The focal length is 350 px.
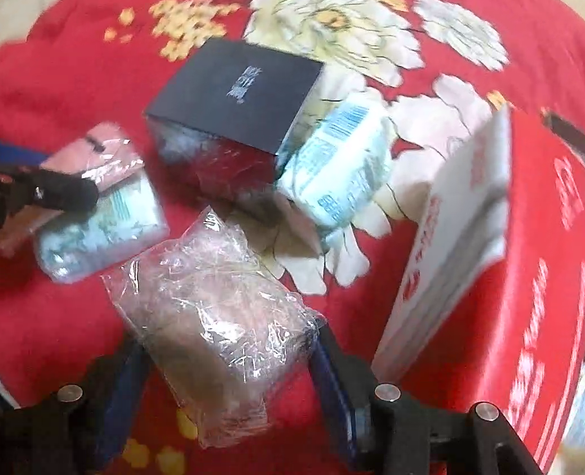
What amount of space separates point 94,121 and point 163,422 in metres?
0.203

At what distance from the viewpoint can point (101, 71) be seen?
8.86 inches

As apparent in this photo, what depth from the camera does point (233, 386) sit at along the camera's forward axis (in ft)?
0.298

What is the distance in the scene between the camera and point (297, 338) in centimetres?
10.3

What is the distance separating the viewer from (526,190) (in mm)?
113

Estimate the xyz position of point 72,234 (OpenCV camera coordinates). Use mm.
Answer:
(-114, -1, 155)

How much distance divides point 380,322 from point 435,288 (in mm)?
60

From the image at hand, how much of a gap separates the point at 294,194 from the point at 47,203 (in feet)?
0.376

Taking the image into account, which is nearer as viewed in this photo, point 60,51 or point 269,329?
point 269,329

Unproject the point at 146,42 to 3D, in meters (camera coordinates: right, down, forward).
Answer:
(-0.115, -0.164, 0.239)

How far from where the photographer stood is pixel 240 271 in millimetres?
109

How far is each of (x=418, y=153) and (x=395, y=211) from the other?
46 mm

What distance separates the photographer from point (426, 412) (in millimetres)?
72

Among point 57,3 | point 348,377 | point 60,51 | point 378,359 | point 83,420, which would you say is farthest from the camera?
point 57,3

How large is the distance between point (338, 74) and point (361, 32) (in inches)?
2.62

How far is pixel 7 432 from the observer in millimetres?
51

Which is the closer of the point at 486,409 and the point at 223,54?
the point at 486,409

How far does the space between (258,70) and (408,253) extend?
12.7 centimetres

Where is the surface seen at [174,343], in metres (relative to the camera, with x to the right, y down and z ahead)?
(-0.032, 0.030, 0.090)

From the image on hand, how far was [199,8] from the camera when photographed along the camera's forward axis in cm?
26.0

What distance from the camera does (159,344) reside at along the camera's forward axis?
90mm

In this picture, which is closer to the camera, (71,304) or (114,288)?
(114,288)

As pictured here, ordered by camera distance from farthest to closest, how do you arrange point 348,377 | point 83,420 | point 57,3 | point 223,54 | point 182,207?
point 57,3
point 182,207
point 223,54
point 348,377
point 83,420
